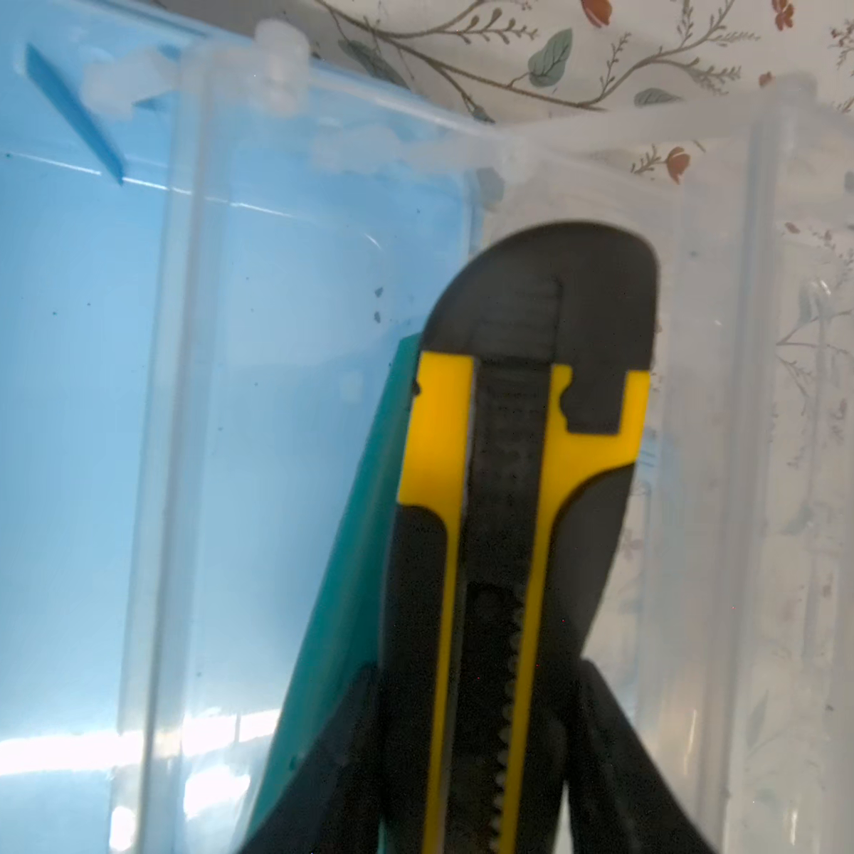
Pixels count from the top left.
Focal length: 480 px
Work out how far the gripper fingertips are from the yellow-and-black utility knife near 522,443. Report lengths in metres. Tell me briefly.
The distance from the fingertips to the yellow-and-black utility knife near 522,443 is 0.05 metres.
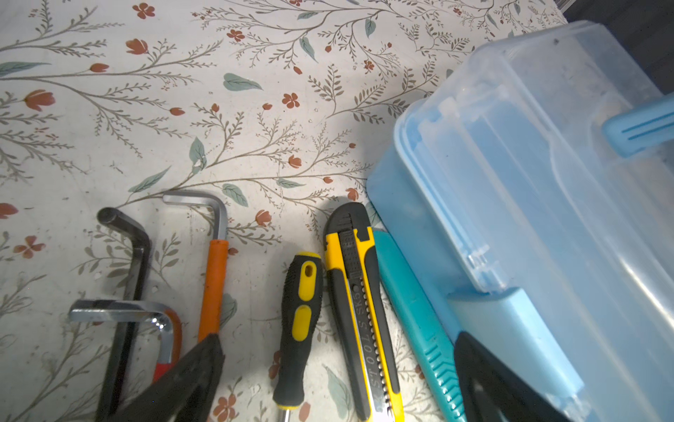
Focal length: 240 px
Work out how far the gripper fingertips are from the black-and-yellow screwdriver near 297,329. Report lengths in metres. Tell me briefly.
The distance from the fingertips to the black-and-yellow screwdriver near 297,329 is 0.06 metres.
